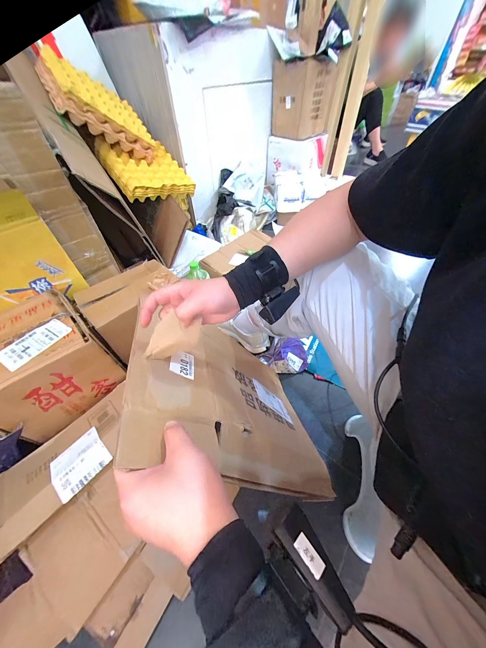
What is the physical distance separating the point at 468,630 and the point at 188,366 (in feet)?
1.275

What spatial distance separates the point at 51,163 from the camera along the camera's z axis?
591 mm

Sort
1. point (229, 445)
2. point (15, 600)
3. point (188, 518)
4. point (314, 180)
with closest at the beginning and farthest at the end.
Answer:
1. point (188, 518)
2. point (229, 445)
3. point (15, 600)
4. point (314, 180)

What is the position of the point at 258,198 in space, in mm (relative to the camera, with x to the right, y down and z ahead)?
(98, -768, 1361)

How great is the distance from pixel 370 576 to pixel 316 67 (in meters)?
1.542

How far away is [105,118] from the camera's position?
79.2cm

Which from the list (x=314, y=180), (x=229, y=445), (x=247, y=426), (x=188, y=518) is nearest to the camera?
(x=188, y=518)

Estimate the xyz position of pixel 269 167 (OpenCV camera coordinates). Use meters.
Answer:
(0.162, -0.941, 1.328)

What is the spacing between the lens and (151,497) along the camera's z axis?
0.170 m

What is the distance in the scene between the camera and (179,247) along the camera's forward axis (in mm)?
1099

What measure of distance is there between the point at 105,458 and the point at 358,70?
76.58 inches

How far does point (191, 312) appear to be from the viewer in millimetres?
295

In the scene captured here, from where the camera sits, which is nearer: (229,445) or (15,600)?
(229,445)

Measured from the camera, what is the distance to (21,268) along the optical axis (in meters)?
0.573

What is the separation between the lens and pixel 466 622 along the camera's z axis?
201mm

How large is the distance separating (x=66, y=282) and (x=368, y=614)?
2.933 ft

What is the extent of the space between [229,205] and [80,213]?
0.743 metres

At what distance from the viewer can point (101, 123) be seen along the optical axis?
797 mm

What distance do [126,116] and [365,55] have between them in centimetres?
121.8

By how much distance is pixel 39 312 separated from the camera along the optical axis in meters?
0.572

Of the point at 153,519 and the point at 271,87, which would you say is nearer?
the point at 153,519

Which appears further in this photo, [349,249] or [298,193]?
[298,193]

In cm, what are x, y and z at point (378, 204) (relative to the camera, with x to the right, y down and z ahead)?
(19.6, -17.3, 32.0)
